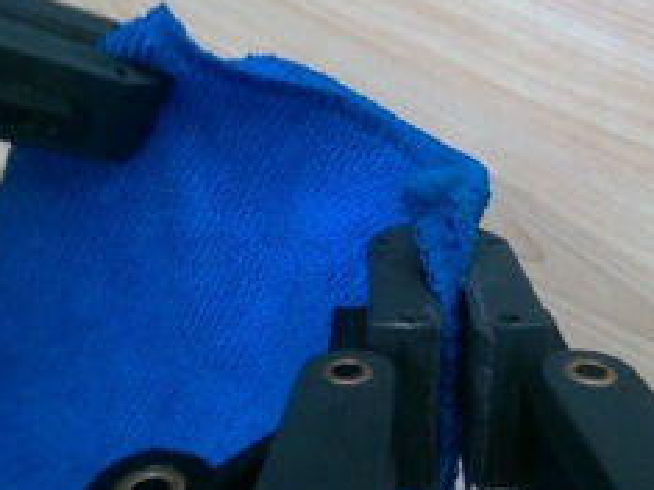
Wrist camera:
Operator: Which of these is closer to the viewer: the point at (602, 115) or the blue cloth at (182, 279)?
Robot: the blue cloth at (182, 279)
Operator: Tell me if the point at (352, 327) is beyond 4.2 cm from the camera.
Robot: yep
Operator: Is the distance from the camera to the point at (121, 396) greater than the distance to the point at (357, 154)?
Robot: yep
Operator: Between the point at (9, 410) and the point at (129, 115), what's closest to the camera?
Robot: the point at (129, 115)
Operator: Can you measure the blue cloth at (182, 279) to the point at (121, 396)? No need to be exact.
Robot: about 4 cm
